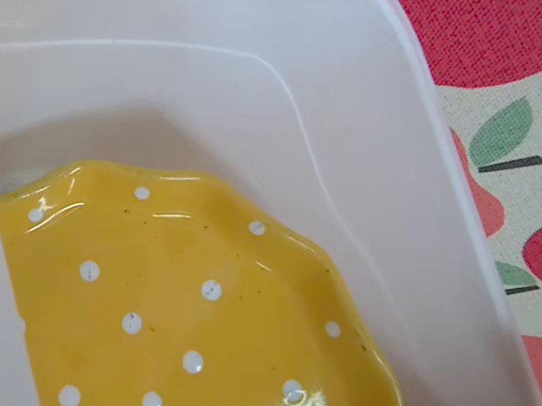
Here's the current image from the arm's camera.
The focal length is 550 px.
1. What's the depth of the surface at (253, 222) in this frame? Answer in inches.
7.9
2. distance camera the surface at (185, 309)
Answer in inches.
7.2
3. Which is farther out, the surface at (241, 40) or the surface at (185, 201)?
surface at (241, 40)
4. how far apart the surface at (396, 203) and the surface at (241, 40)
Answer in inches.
3.5
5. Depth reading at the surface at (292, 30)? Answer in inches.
9.1
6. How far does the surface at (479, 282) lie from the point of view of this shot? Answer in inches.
9.9
